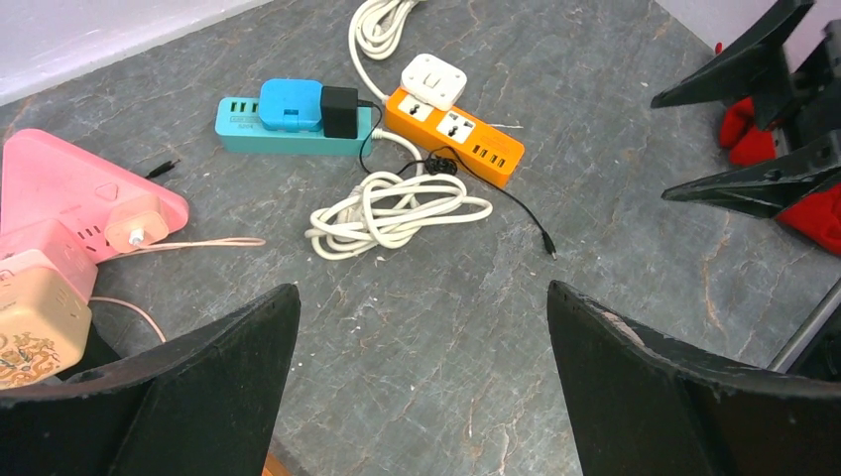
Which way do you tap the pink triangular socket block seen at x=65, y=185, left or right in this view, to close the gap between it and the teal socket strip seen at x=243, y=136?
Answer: right
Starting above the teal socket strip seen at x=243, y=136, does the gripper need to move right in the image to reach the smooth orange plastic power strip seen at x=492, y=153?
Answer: yes
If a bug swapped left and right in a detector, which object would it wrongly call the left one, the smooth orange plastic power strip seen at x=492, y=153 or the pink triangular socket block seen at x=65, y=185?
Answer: the smooth orange plastic power strip
